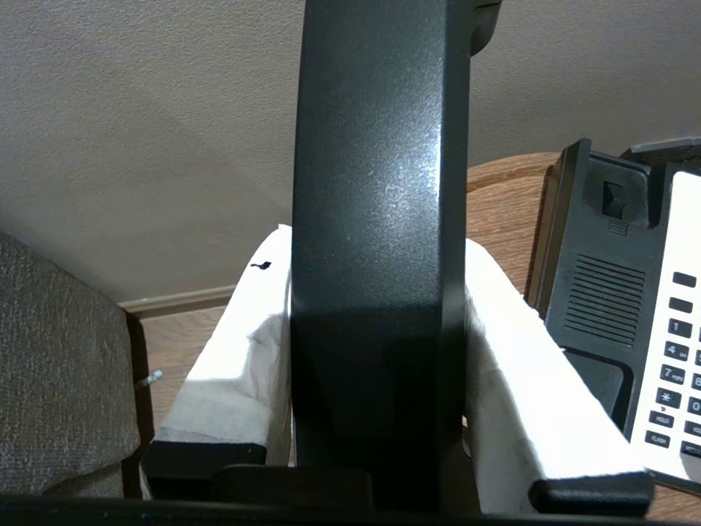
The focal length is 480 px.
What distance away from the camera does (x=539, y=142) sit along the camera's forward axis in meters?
0.57

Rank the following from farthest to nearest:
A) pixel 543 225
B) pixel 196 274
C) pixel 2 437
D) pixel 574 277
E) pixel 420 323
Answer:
pixel 196 274 > pixel 2 437 > pixel 543 225 > pixel 574 277 > pixel 420 323

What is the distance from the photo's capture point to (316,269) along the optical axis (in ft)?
0.30

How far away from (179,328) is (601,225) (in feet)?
2.67

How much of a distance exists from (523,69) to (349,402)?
0.42 metres

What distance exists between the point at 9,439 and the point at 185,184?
295mm

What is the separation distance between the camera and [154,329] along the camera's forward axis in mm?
930

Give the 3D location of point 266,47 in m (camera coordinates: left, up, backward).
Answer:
(0.062, 0.158, -0.347)

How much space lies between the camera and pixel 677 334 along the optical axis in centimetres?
31.0

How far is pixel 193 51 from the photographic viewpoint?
336mm

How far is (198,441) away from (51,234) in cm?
59.4

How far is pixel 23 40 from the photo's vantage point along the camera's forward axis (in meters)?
0.30

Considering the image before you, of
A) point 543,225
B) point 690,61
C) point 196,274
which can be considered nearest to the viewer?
point 543,225

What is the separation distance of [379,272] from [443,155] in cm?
2.4

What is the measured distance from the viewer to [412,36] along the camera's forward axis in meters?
0.09

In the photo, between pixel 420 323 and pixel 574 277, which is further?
pixel 574 277

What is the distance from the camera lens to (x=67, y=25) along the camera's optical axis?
0.964 feet

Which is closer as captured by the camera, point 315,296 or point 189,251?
point 315,296

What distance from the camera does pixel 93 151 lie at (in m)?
0.42

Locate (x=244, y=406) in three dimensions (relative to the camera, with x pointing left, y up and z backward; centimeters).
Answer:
(1.5, -2.1, -6.8)

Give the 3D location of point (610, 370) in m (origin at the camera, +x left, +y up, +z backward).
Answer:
(-0.166, -0.069, -0.308)

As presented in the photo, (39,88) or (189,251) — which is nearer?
(39,88)
